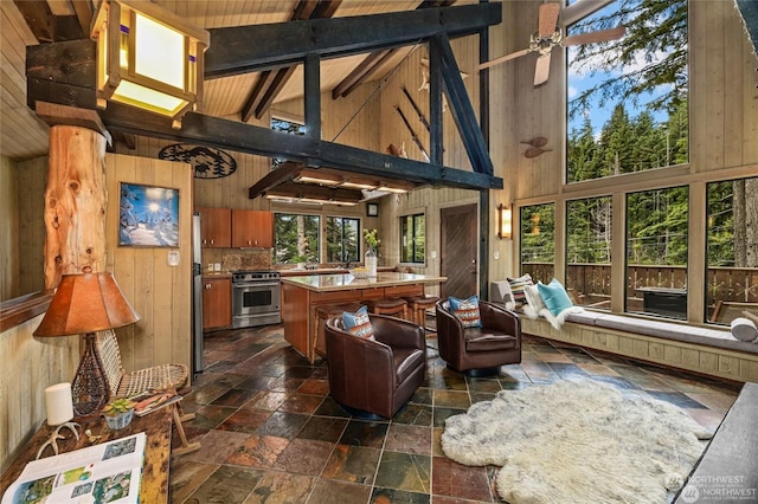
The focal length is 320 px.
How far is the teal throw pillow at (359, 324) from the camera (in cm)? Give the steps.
Endpoints: (362, 306), (371, 339)
True size ≈ 32.2 cm
Size in pixels = √((371 - 362)² + (339 - 306)²) = 34 px
Distance = focal length × true size / size in pixels = 320 × 32.2 / 34 = 303.1 cm
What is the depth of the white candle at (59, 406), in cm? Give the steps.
Endpoints: (57, 383), (60, 425)
True size ≈ 17.7 cm
Size in pixels = √((60 - 57)² + (425 - 383)²) = 42 px
Distance = focal length × true size / size in pixels = 320 × 17.7 / 42 = 134.9 cm
